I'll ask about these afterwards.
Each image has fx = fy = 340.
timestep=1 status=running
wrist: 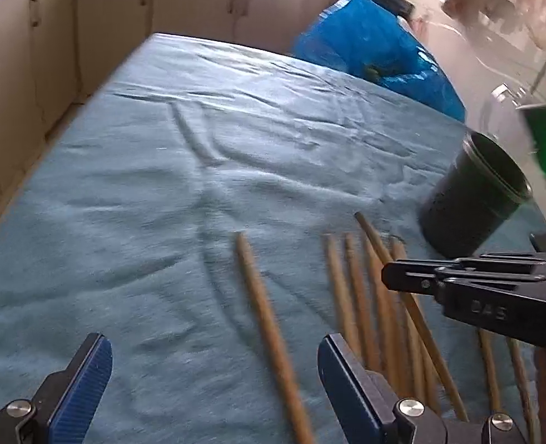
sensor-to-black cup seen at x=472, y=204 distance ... 26.1 cm
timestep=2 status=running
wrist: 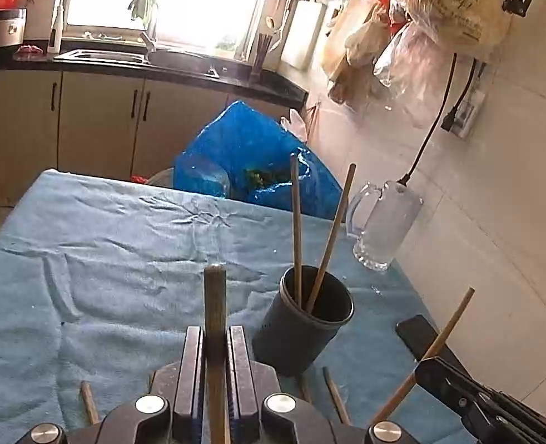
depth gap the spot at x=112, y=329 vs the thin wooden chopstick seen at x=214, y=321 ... 20.5 cm
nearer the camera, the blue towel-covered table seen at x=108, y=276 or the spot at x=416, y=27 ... the blue towel-covered table seen at x=108, y=276
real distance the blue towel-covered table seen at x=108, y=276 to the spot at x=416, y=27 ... 79.5 cm
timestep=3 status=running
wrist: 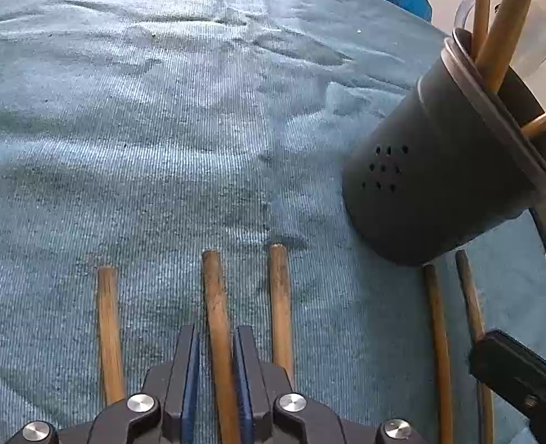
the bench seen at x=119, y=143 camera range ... 14.7 cm
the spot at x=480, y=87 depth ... 9.5 cm
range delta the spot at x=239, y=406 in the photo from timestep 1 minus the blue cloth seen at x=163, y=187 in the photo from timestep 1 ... -8.9 cm
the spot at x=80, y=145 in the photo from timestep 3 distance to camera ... 13.9 cm
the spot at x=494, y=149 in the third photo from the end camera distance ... 28.3 cm
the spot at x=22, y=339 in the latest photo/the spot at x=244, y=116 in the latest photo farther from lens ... the spot at x=244, y=116 in the latest photo
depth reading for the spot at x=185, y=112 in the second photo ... 139.3 cm
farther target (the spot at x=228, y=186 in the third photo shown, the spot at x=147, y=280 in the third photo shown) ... the spot at x=228, y=186 in the third photo shown
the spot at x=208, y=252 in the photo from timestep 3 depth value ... 13.8 cm
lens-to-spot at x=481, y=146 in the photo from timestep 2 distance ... 61.5 cm
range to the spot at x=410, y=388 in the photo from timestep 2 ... 18.0 cm
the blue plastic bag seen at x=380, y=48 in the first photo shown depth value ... 75.1 cm
